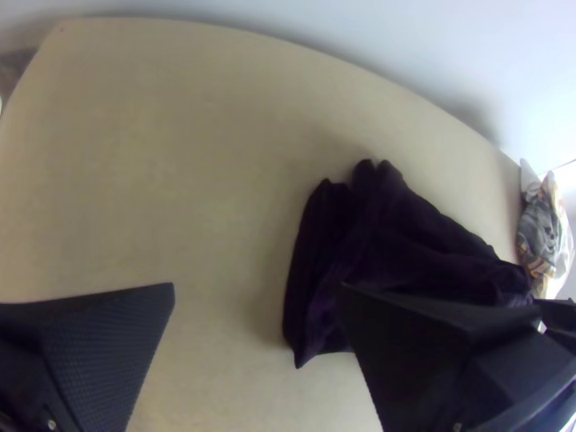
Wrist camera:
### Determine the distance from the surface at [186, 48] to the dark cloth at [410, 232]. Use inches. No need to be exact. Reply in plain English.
The dark cloth at [410, 232] lies at a distance from the surface at [186, 48] of about 14 inches.

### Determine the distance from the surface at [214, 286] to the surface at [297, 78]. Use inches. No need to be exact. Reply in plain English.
The surface at [297, 78] lies at a distance from the surface at [214, 286] of about 11 inches.

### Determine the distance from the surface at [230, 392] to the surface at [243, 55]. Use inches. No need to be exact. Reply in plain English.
The surface at [243, 55] lies at a distance from the surface at [230, 392] of about 16 inches.

